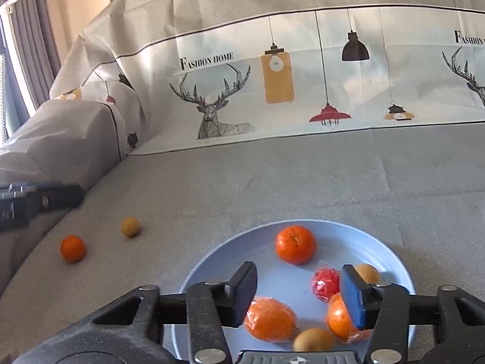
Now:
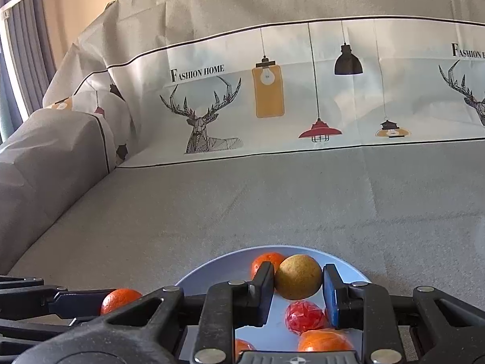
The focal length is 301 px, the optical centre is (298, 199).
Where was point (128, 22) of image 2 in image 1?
[135, 12]
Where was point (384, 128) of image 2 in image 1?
[391, 112]
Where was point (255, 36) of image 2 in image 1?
[264, 25]
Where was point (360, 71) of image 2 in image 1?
[366, 57]
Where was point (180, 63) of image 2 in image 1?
[189, 51]
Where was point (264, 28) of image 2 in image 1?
[272, 16]
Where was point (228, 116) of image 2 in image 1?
[238, 102]
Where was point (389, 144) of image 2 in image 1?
[397, 126]
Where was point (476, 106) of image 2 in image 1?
[478, 91]
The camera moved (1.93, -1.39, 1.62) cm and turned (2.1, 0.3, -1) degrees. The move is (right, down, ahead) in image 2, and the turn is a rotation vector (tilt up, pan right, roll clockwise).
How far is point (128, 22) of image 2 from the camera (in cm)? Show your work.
In image 1: (135, 12)
Lens distortion: too large to triangulate
Depth by eye ≈ 54.8 cm
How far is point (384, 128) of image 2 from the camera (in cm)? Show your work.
In image 1: (391, 112)
Lens distortion: too large to triangulate
Depth by eye ≈ 55.1 cm
